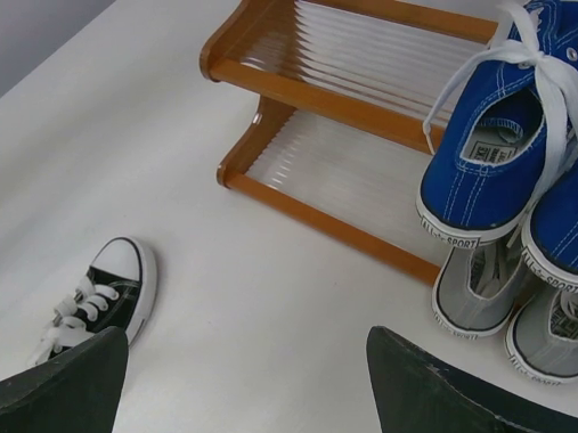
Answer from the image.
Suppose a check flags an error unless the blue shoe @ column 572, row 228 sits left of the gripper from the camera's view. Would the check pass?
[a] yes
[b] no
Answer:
[b]
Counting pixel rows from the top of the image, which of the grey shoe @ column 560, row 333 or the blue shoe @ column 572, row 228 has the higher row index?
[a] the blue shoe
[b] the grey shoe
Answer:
[b]
